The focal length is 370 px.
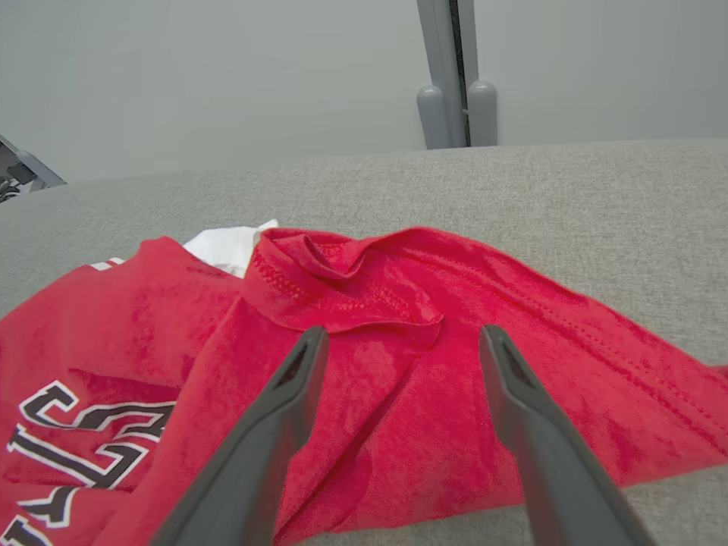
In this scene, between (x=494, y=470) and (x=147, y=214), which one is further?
(x=147, y=214)

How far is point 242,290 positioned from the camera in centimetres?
14.0

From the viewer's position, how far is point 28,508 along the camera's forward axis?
0.502 ft

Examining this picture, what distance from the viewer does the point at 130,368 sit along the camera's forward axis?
15.5cm

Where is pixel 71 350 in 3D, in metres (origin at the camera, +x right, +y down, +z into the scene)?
(-0.123, 0.033, 0.165)

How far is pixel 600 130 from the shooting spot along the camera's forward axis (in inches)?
19.56

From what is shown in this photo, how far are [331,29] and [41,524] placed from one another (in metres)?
0.56

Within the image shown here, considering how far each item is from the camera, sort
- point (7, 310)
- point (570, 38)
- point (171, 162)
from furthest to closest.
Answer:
point (171, 162) > point (570, 38) > point (7, 310)

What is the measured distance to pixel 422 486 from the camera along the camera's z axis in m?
0.12

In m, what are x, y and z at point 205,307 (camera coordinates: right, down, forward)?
(-0.064, 0.014, 0.157)

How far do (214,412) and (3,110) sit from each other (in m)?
1.07

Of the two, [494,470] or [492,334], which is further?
[494,470]

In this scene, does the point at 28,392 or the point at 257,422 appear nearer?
the point at 257,422

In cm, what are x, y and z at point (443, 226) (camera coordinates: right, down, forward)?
(4.4, -2.6, 20.8)

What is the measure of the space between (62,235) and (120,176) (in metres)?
0.67

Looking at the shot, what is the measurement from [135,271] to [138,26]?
59.4 centimetres

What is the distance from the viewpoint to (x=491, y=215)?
0.672 ft

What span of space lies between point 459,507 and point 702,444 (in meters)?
0.08

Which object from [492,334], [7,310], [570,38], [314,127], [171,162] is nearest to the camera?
[492,334]

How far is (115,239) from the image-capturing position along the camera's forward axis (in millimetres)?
308

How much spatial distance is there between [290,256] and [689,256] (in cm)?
17.0

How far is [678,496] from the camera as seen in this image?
10.3 centimetres

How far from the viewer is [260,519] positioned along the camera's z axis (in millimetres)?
61
